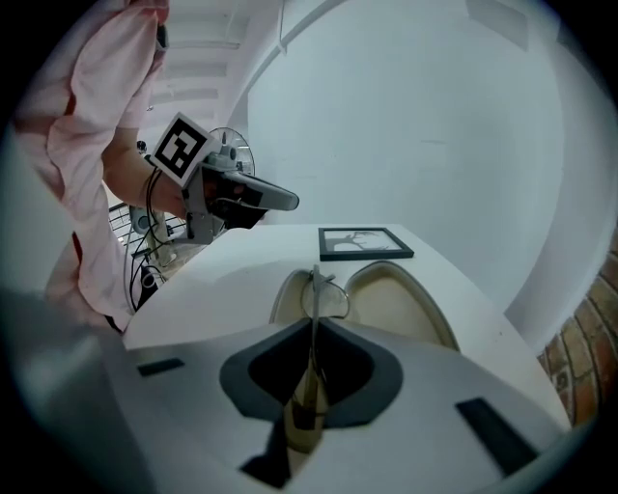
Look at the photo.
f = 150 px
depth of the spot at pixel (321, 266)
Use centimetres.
The spot at pixel (321, 266) sits about 27 centimetres away.
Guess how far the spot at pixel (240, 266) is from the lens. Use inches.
Roughly 11 inches.
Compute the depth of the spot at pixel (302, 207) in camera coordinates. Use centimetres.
Looks like 104 centimetres.
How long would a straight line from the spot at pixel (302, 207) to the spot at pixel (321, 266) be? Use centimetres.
Approximately 84 centimetres.
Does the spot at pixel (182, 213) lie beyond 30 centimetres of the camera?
no
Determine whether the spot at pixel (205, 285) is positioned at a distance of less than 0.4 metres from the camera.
yes
